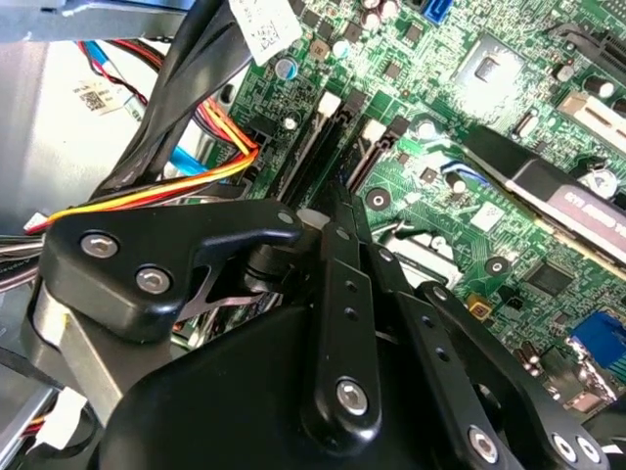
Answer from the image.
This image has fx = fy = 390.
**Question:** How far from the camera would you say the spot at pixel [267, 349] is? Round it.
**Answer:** It's about 0.07 metres away.

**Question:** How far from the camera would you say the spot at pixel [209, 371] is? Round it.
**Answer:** It's about 0.06 metres away.

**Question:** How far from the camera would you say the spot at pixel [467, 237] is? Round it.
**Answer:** It's about 0.20 metres away.

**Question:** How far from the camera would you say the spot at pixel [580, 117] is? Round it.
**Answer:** It's about 0.15 metres away.

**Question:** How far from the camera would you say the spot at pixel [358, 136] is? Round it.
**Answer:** It's about 0.17 metres away.

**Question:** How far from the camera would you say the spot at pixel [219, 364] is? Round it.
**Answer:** It's about 0.07 metres away.

